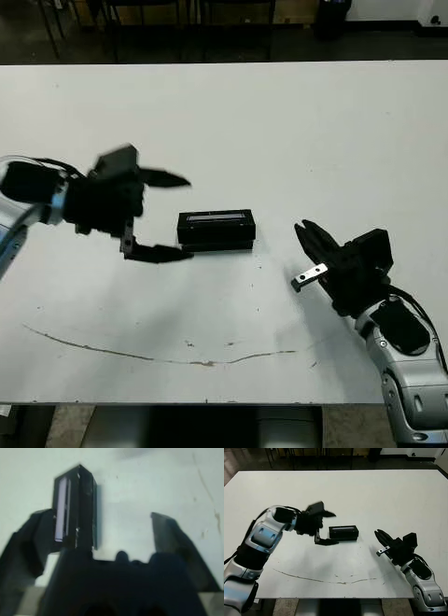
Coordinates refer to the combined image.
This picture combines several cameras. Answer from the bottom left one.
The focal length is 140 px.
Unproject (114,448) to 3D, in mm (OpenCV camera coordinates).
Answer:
(5, -152, 242)

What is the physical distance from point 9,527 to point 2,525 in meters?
0.017

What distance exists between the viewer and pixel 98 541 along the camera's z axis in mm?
204

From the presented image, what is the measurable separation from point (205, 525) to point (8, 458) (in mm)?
380

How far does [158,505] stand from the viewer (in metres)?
0.203

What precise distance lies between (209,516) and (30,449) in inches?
13.73

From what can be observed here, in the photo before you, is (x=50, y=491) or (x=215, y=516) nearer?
(x=215, y=516)

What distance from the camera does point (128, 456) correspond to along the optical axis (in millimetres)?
233

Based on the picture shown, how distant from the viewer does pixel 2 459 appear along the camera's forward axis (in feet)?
0.896

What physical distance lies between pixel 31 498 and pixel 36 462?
79 millimetres

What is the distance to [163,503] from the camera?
20.3 cm

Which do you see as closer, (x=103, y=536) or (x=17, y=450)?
(x=103, y=536)

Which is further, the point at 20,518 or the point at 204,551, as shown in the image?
the point at 20,518

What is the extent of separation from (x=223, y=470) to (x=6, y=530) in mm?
361

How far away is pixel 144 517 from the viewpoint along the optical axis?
0.668 feet

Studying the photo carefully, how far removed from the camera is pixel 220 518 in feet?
0.605

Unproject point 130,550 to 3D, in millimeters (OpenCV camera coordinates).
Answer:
(26, 26, 196)

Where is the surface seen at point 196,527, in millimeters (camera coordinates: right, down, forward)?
(116, -6, 187)

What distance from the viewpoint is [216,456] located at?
206mm

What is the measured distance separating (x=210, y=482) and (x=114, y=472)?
14.7 cm

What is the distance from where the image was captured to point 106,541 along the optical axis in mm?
203
